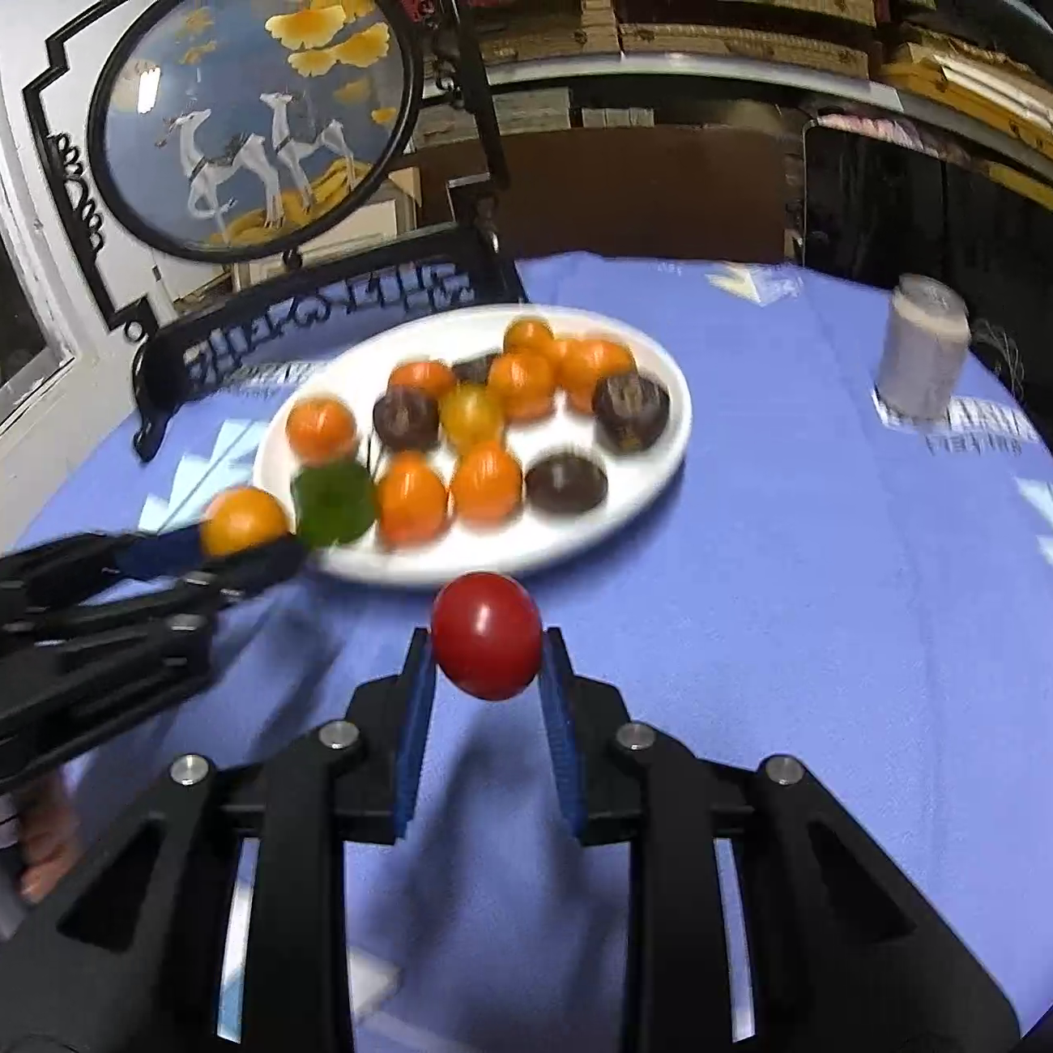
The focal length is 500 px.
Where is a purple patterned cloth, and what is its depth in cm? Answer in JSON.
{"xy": [809, 607], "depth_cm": 18.2}
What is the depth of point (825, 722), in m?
0.145
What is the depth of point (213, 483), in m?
0.331
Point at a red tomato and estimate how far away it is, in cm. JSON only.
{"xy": [485, 634], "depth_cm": 10.8}
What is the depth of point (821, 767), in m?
0.134
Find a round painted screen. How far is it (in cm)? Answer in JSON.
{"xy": [258, 121], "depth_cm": 28.4}
